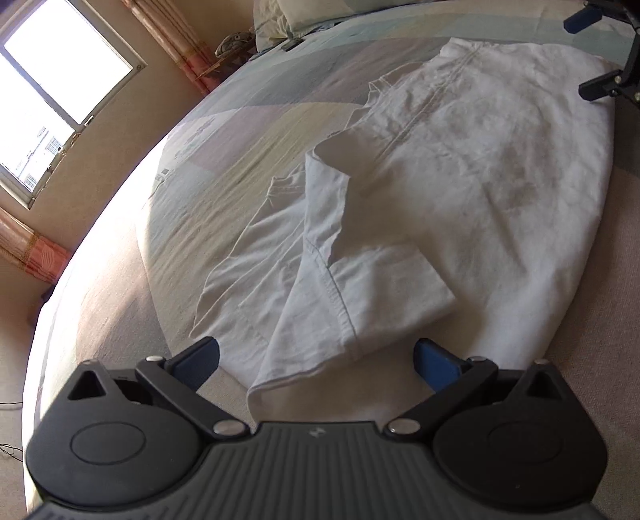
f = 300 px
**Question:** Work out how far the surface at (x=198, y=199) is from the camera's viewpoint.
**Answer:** Roughly 16.0 inches.

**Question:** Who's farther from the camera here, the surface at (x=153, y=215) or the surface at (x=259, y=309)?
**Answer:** The surface at (x=153, y=215).

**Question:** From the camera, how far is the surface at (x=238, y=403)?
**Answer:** Roughly 7.5 inches.

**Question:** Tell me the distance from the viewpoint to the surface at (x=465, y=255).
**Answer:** Roughly 6.6 inches.

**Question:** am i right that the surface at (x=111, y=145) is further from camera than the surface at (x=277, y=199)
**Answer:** Yes.

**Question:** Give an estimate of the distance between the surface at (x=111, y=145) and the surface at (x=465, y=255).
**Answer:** Roughly 94.7 inches.

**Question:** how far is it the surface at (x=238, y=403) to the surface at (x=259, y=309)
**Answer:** Roughly 2.9 inches.

